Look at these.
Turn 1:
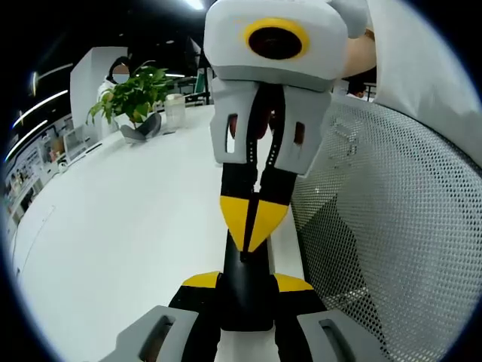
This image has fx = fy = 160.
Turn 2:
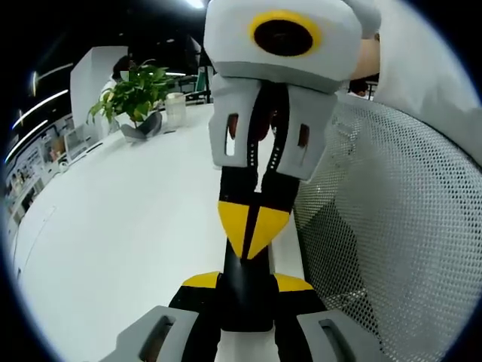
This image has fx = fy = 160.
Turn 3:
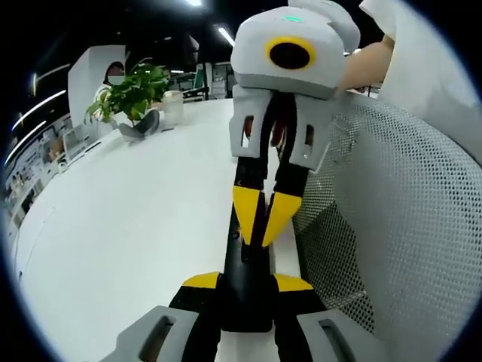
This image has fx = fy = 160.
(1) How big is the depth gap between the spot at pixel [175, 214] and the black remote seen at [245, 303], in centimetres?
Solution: Approximately 9.4 centimetres
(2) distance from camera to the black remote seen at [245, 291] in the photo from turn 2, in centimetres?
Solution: Approximately 9.5 centimetres
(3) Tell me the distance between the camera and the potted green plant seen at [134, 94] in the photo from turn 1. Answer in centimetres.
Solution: Approximately 37.8 centimetres
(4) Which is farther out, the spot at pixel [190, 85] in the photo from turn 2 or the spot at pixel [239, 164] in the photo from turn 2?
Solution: The spot at pixel [190, 85] in the photo from turn 2
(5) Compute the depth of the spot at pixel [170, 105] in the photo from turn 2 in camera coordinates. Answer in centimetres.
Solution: Approximately 45.4 centimetres
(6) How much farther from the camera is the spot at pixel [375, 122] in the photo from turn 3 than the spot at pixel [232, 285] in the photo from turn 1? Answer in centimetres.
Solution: 2.4 centimetres
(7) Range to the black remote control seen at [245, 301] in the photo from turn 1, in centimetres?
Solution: Approximately 9.1 centimetres
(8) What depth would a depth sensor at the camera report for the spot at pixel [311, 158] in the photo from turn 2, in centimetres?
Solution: Approximately 8.9 centimetres
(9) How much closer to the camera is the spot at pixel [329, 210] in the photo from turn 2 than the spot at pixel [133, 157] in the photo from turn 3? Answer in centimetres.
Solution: 15.5 centimetres
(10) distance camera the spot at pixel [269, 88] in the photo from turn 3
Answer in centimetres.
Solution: Approximately 9.8 centimetres
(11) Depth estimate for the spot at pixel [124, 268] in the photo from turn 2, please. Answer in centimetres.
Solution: Approximately 11.8 centimetres
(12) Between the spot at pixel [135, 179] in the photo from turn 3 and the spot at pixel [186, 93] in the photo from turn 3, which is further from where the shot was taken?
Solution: The spot at pixel [186, 93] in the photo from turn 3
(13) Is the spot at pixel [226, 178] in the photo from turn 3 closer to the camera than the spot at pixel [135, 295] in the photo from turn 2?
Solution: Nope
